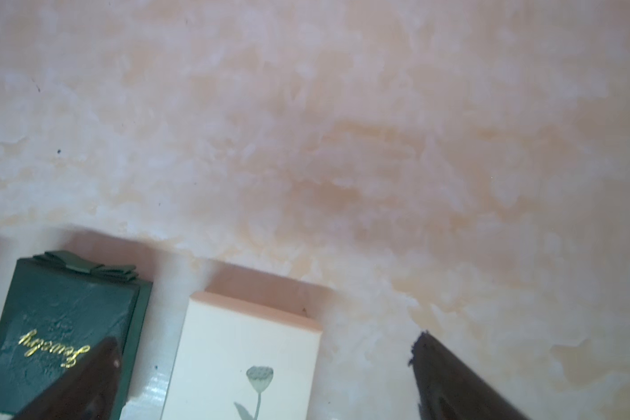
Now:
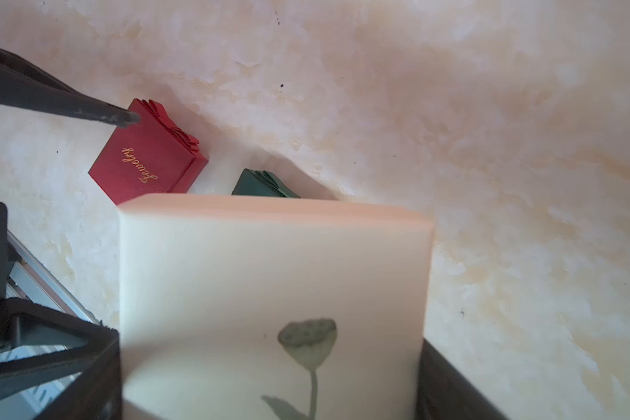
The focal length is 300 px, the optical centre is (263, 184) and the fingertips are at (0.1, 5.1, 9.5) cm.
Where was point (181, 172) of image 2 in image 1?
out of view
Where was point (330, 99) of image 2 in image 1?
[115, 149]
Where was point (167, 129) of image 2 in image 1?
out of view
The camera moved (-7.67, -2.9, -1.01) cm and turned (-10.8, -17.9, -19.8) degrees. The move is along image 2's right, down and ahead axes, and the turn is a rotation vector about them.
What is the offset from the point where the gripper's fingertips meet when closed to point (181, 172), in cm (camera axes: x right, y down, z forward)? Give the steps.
In image 1: out of view, so can't triangulate
Estimated depth ≈ 25.8 cm
Right of the camera = (x − centre x) × depth ÷ focal length = (181 − 263) × 25.8 ÷ 300 = -7.1 cm
Down from the camera = (y − centre y) × depth ÷ focal length = (172 − 184) × 25.8 ÷ 300 = -1.0 cm
Offset = (right, down, depth) − fingertips = (-7.1, -1.0, 25.8) − (0.1, 5.1, 9.5) = (-7.2, -6.1, 16.3) cm
Would the fingertips close on that exact spot? no
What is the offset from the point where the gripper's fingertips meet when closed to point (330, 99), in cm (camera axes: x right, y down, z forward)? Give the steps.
In image 1: (115, 149)
Lens distortion: small
Corrected for the turn = (115, 149) rotated by (10.8, 17.9, 19.8) degrees = (242, 65)
Parallax in x = 242 − 330 = -88 px
Pixels from centre = 242 − 263 = -21 px
Depth = (focal length × move right − pixels from centre × move ahead) ÷ parallax = (300 × (-7.67) − (-21) × (-1.01)) ÷ (-88) = (-2301 − 21.21) ÷ (-88) = -2322.21 ÷ (-88) = 26.4 cm
Right of the camera ≈ 5.8 cm
Down from the camera ≈ -7.0 cm
Offset = (right, down, depth) − fingertips = (5.8, -7.0, 26.4) − (0.1, 5.1, 9.5) = (5.7, -12.1, 16.9) cm
Would the fingertips close on that exact spot? no
